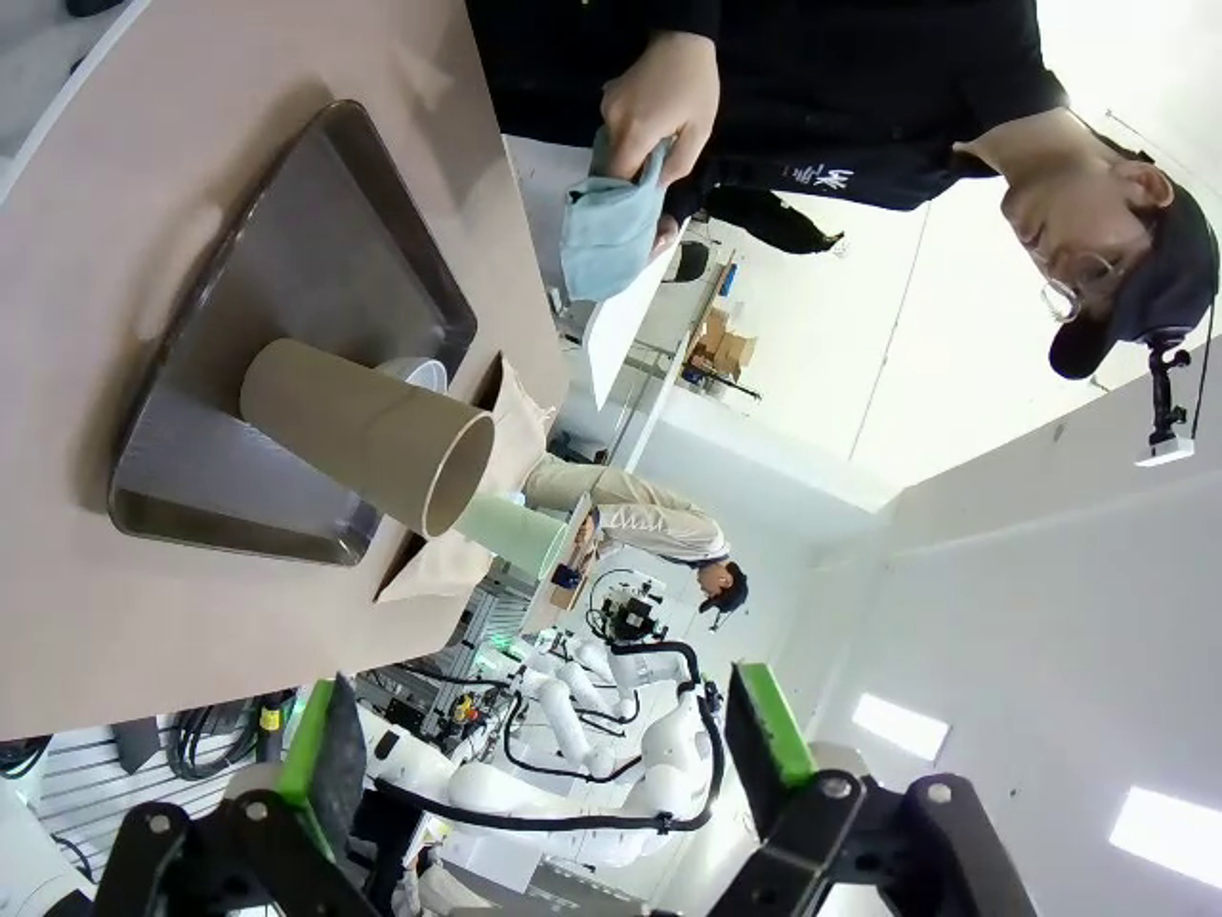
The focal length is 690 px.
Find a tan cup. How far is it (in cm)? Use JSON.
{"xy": [409, 447], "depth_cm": 38.1}
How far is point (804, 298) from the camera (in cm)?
485.4
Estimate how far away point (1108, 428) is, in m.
2.059
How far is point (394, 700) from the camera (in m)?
2.604
